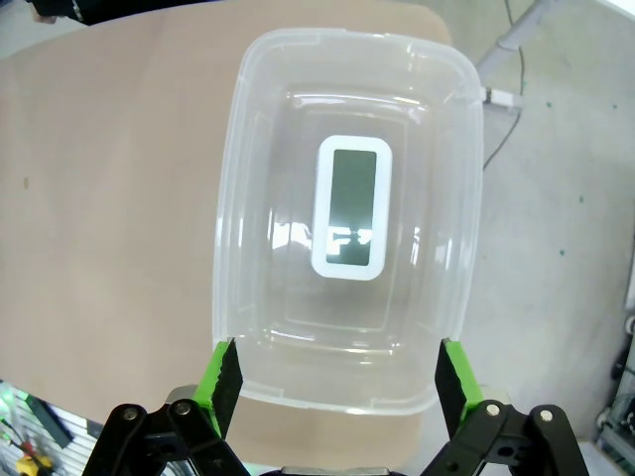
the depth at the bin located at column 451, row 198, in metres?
Approx. 0.325 m

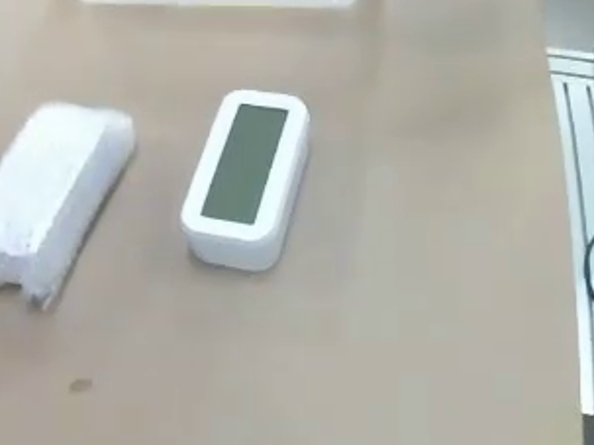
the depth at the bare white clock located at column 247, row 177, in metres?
Approx. 0.509 m

